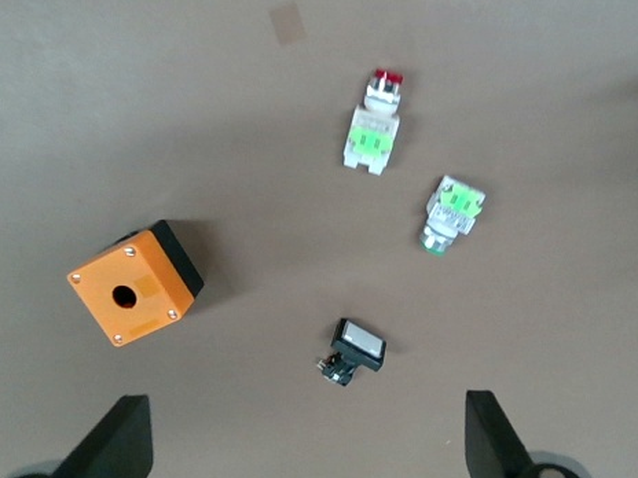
How much is the width of the orange box (mm)? Answer: 93 mm
Please report the distance between the lens and the orange box. Answer in mm. Answer: 441 mm
